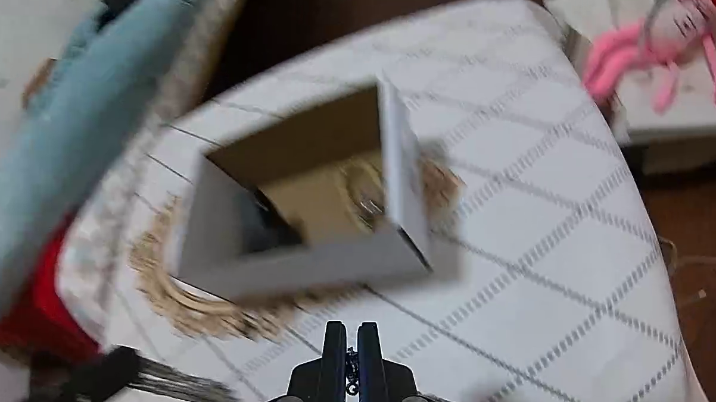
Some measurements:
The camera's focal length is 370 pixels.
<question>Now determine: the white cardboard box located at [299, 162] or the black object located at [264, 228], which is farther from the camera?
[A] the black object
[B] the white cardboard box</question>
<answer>B</answer>
